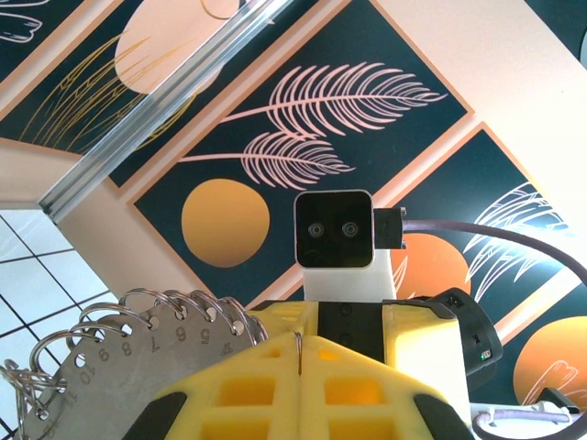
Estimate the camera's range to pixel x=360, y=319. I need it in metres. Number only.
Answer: 0.180
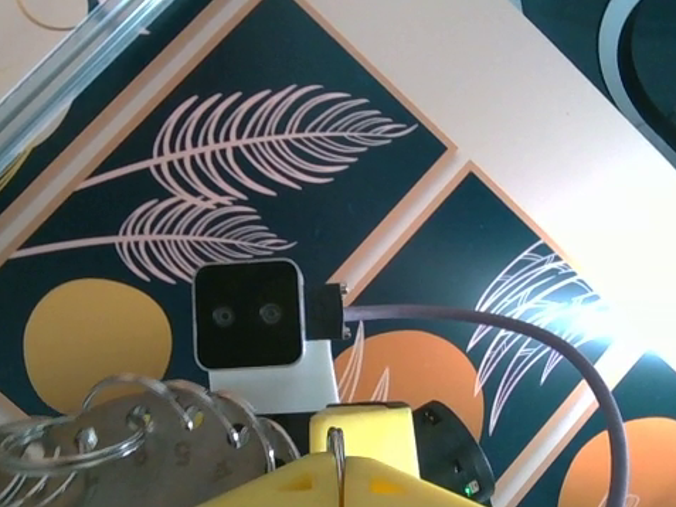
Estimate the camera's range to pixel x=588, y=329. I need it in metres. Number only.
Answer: 0.771
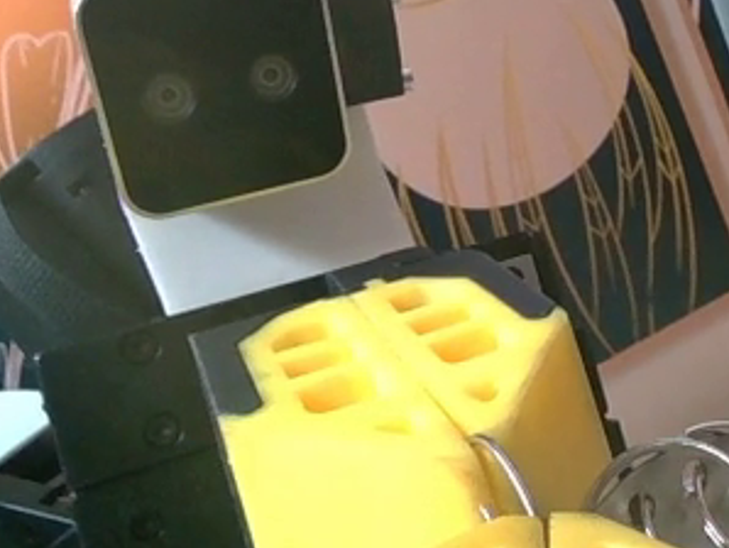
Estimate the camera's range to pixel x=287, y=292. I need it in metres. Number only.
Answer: 0.183
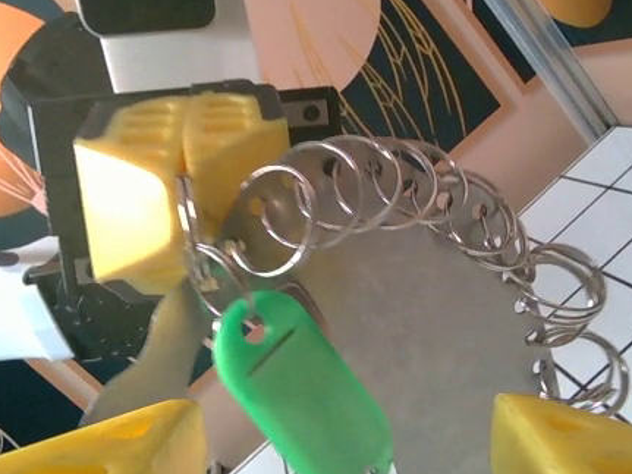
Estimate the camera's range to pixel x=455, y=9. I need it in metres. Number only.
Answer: 0.747
